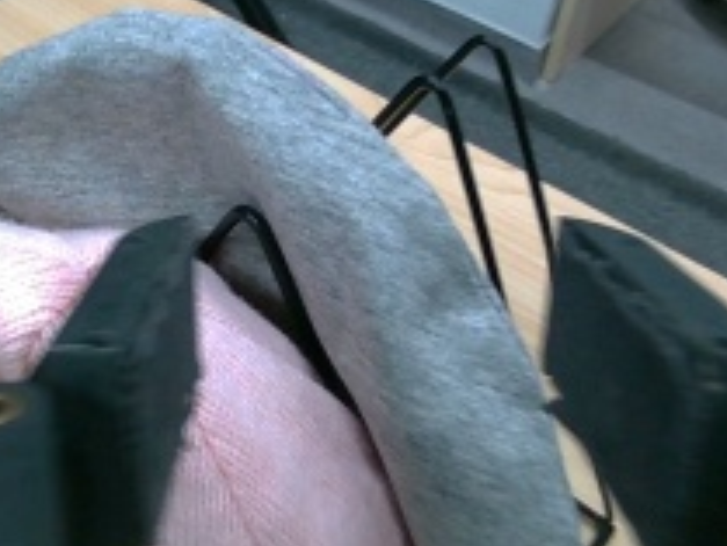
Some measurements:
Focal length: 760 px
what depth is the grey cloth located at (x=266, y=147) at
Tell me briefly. 115 mm, roughly.
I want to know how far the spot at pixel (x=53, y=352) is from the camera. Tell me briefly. The spot at pixel (x=53, y=352) sits about 69 mm away.
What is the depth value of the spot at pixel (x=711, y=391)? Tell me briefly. It's about 72 mm away.
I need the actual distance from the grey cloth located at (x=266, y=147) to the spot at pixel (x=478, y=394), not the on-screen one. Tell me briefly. About 55 mm apart.
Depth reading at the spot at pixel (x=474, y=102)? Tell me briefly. It's roughly 1434 mm from the lens.
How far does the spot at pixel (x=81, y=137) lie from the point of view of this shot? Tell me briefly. I'd say 132 mm.
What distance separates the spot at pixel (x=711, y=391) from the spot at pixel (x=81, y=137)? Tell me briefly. Straight line: 108 mm.
